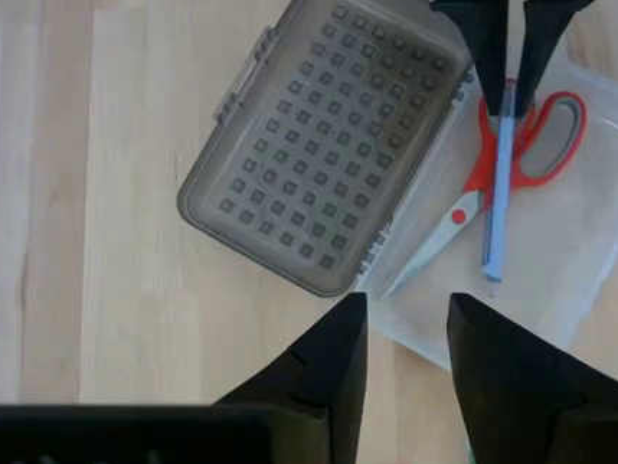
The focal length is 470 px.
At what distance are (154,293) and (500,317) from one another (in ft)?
1.048

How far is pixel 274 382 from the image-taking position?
0.066 m

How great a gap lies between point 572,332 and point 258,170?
0.836 ft

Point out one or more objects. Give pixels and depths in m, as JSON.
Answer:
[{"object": "red-handled scissors", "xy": [484, 169], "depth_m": 0.320}]

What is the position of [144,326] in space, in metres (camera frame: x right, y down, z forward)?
(-0.122, 0.071, 0.364)

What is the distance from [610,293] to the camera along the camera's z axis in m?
0.300

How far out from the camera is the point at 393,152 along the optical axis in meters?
0.342

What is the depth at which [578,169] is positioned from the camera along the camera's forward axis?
316mm

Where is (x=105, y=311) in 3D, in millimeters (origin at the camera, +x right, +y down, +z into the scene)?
(-153, 61, 372)

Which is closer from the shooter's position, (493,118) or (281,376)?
(281,376)

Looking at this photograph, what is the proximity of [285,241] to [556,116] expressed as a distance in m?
0.219

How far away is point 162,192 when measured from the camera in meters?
0.378

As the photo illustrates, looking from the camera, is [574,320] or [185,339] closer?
[574,320]

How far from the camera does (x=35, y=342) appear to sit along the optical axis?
0.380m

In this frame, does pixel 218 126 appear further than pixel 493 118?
Yes

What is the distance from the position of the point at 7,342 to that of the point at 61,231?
3.67 inches

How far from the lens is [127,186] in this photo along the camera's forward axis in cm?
38.5

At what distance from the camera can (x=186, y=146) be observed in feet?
1.247
